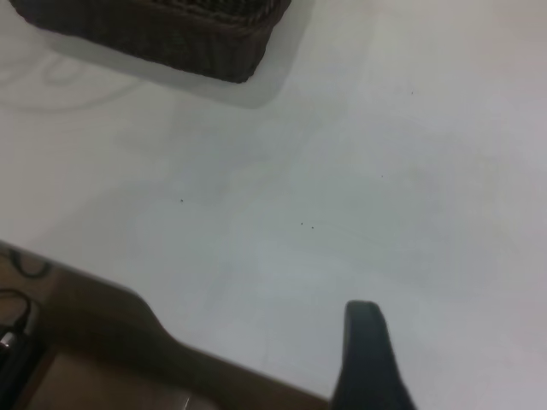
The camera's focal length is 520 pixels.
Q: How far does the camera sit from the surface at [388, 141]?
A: 19.4 inches
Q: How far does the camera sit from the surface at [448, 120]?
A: 19.9 inches
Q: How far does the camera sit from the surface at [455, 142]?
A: 19.6 inches
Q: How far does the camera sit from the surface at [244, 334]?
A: 16.4 inches
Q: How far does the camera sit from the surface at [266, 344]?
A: 16.3 inches
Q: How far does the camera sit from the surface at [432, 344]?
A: 16.6 inches
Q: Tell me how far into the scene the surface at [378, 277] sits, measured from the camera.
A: 17.4 inches
